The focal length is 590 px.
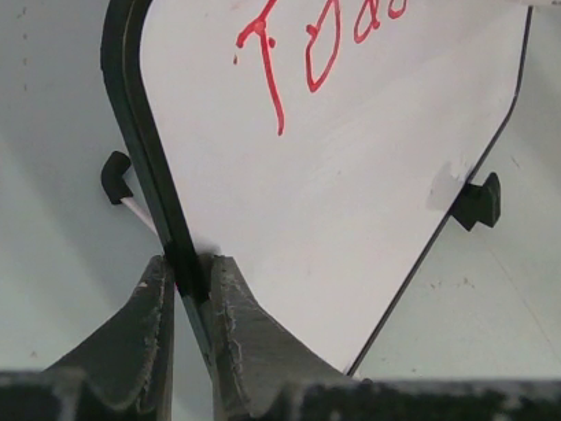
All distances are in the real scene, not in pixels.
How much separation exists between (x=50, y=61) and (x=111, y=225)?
0.308 ft

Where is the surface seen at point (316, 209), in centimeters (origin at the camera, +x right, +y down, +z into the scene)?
(1.1, -0.1, 19.7)

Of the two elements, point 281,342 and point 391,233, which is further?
point 391,233

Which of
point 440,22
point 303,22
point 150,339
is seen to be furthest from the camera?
point 440,22

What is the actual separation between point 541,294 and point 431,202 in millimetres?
123

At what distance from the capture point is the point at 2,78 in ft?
0.90

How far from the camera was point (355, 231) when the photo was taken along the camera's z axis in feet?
0.76

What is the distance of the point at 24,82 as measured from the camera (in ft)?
0.92

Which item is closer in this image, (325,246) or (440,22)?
(325,246)

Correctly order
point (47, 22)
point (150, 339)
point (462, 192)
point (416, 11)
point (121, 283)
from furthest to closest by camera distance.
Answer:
1. point (462, 192)
2. point (47, 22)
3. point (121, 283)
4. point (416, 11)
5. point (150, 339)

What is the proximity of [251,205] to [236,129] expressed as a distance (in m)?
0.03

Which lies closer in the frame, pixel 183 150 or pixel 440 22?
pixel 183 150

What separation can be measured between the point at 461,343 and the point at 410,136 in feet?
0.47

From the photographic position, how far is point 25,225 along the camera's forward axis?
254 millimetres

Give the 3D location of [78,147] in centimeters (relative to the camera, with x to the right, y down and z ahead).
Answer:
(-9.9, -3.1, 28.0)

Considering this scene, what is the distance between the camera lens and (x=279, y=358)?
85 mm

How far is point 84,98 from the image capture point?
291mm

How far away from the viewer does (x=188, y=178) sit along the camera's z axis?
5.32 inches

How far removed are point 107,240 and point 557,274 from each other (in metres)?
0.28

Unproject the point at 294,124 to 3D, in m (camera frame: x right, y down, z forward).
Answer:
(0.003, -0.024, 0.168)

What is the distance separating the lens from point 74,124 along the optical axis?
0.28 meters

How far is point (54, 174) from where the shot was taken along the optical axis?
26.9 cm

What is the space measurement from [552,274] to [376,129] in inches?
8.97
